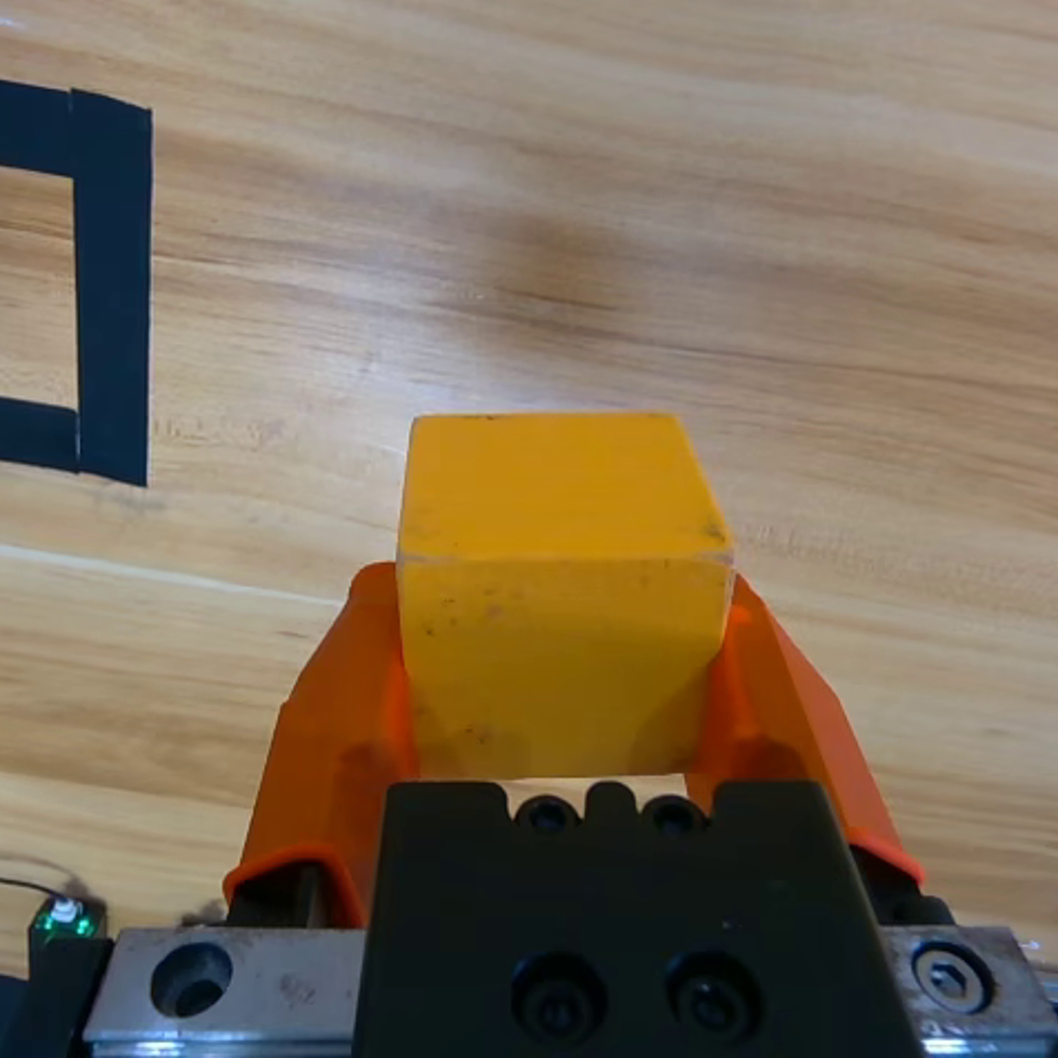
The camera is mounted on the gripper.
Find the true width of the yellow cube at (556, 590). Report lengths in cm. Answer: 4.2 centimetres
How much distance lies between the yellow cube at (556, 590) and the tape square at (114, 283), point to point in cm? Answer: 18.3 centimetres
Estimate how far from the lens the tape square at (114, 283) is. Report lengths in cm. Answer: 23.2 centimetres
